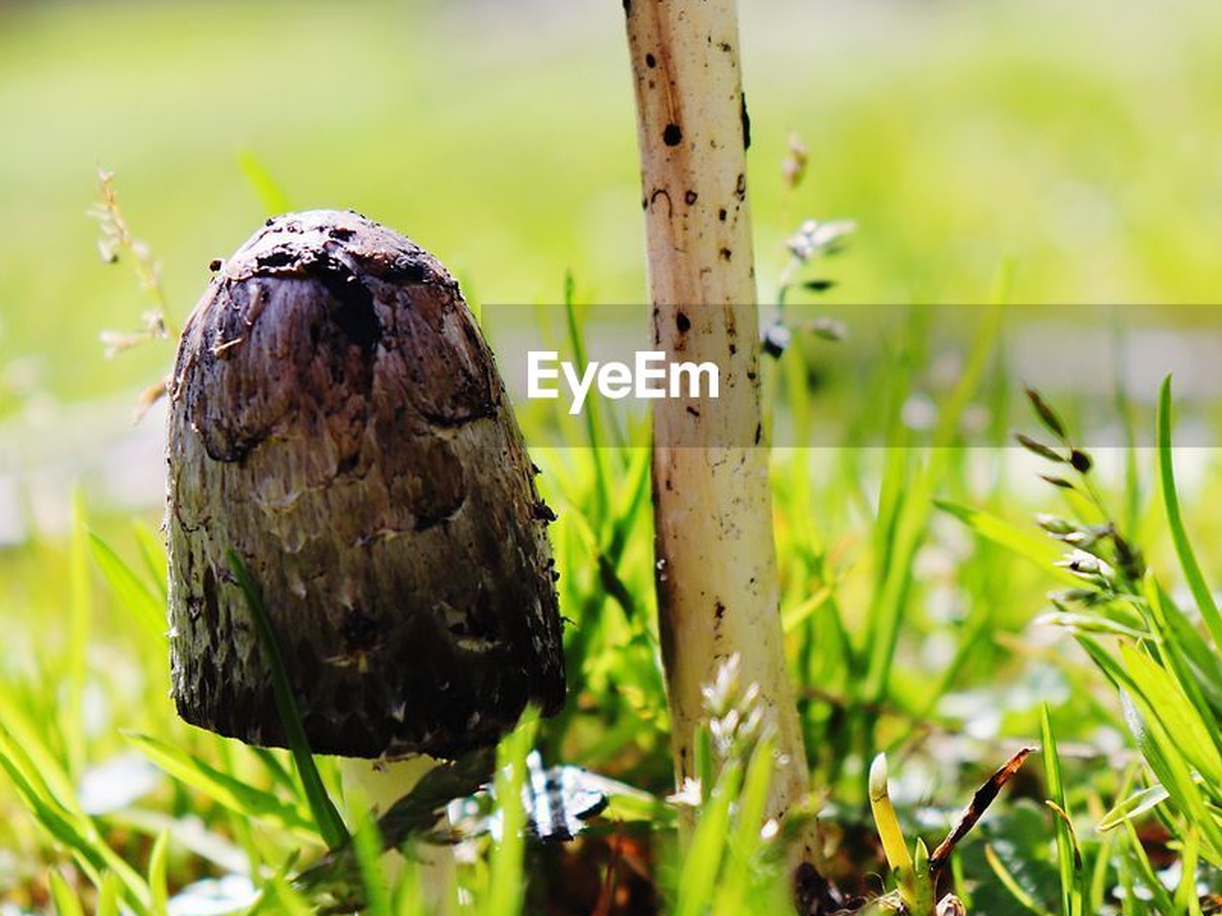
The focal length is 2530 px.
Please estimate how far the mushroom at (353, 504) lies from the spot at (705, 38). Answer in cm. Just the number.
6.2
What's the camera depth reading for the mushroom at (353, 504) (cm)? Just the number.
26.3
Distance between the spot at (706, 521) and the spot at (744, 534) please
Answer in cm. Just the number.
0.5
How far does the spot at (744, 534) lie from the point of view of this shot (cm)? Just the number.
28.6
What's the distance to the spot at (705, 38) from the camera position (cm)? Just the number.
27.3
